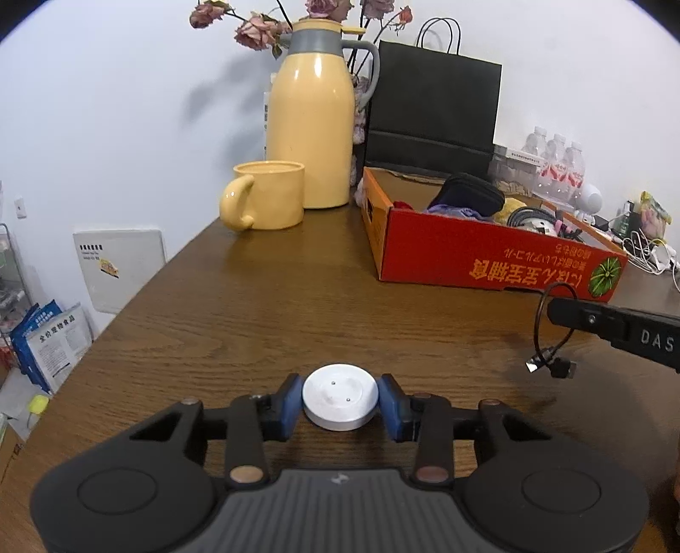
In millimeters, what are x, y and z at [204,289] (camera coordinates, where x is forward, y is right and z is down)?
(258, -119, -15)

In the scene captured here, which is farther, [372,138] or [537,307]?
[372,138]

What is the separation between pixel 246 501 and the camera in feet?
0.166

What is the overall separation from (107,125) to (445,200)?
3.020 feet

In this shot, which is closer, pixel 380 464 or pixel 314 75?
pixel 380 464

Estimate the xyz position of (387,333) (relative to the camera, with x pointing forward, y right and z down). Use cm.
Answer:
(22.7, 3.4, 1.9)

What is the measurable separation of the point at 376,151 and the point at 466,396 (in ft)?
1.716

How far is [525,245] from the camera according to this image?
0.261m

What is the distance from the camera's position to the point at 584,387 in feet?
0.607

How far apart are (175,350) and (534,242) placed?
1.049 ft

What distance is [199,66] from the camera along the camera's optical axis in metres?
0.541

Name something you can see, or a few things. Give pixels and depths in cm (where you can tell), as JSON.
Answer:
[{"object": "black paper bag", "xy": [434, 106], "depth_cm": 50.1}, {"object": "white round disc", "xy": [336, 394], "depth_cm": 15.3}, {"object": "yellow mug", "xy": [272, 196], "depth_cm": 35.8}, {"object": "brown wooden table", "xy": [264, 315], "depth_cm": 23.4}, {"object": "cable", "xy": [538, 336]}]

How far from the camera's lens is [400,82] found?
0.482 metres

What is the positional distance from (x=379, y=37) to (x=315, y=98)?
340mm

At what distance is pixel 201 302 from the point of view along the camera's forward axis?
0.243 metres

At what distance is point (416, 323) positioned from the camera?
0.789 ft

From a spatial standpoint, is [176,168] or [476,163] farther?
[176,168]

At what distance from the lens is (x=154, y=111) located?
0.597m
